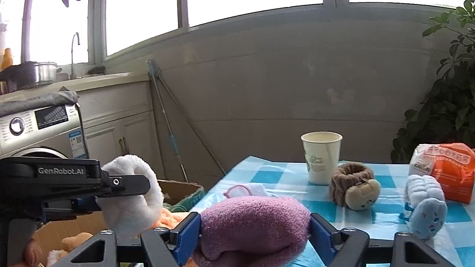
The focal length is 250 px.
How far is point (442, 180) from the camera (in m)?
0.316
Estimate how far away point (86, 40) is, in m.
1.311
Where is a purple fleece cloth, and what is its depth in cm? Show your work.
Position in the image: (255, 237)
Endpoints: (199, 239), (306, 242)
Size in the image = √((306 − 199)² + (242 − 239)²) = 107 px
Actual size ≈ 5.3 cm
Distance from the camera = focal length × actual size / size in the image = 250 × 5.3 / 107 = 12.4 cm
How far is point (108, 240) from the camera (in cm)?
7.5
